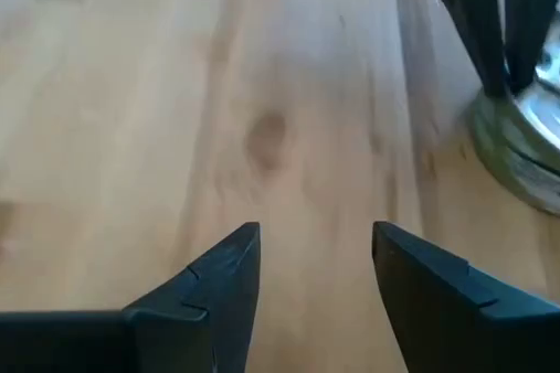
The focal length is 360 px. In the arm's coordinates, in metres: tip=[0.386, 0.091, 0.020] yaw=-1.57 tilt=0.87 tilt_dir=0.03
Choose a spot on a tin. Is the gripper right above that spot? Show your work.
Tin: at (553, 134)
Spot straight below the gripper: (319, 264)
Gap right in the picture: about 0.081 m
Gap up in the picture: about 0.037 m
Picture right, in the arm's axes = (cos(yaw), sin(yaw)) = (cos(-1.57), sin(-1.57)) = (0.001, -1.000)
Picture up, in the arm's axes = (-sin(yaw), cos(yaw)) = (1.000, 0.001)
Move = gap right * picture right + gap up * picture up = 0.081 * (0.001, -1.000) + 0.037 * (1.000, 0.001) = (0.037, -0.081) m
Goal = tip + move = (0.386, 0.091) + (0.037, -0.081) = (0.423, 0.010) m
Distance to move = sqrt(0.037^2 + (-0.081)^2) = 0.089 m
Lined up (within 0.02 m)? 0.089 >= 0.02, so no
